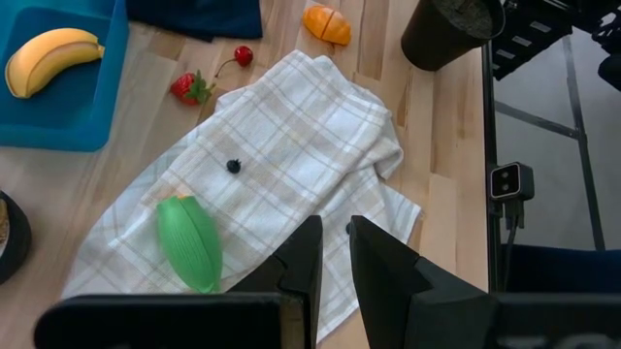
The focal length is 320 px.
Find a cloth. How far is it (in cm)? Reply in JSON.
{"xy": [204, 19], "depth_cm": 39.2}
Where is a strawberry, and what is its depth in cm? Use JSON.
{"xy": [190, 90], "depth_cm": 34.5}
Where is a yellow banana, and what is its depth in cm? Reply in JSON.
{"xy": [65, 47], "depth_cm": 30.8}
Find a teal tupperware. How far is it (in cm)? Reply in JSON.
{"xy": [59, 120], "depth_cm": 31.4}
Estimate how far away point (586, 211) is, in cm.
171.2
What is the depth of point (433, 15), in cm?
40.1
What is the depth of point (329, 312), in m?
0.330
